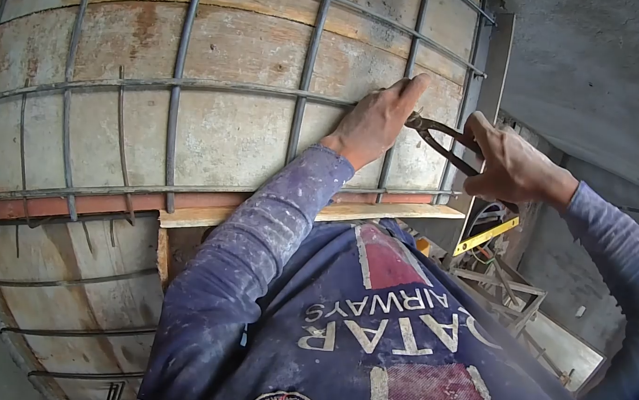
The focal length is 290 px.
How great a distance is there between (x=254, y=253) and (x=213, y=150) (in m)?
0.145

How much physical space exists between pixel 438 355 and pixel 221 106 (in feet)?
1.118

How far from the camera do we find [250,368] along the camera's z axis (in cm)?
17.4

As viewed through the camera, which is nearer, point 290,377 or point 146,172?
point 290,377

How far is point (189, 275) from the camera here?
251 millimetres

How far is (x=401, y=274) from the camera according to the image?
28.1 cm

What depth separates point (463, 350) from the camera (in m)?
0.185

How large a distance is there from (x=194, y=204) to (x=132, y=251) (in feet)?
0.654

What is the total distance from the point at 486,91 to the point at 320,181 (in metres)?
0.453

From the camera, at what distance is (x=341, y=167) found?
336 millimetres

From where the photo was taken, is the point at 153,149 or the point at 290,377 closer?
the point at 290,377

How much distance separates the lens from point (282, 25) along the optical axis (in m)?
0.309

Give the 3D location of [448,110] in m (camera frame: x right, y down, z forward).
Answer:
(0.243, -0.175, 0.492)

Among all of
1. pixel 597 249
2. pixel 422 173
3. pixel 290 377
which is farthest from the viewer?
pixel 422 173

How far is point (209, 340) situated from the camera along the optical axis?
208 mm

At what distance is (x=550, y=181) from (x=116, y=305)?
0.713 m

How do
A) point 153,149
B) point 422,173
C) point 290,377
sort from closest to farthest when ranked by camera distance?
point 290,377 < point 153,149 < point 422,173

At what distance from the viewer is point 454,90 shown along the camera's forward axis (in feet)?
1.581

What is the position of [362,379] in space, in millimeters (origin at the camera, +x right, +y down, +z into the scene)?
(25, 117, 159)

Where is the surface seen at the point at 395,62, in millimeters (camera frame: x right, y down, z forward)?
(114, -217, 403)

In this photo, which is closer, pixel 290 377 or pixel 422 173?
pixel 290 377

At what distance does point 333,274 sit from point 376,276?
0.159ft

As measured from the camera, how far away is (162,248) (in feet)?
0.927
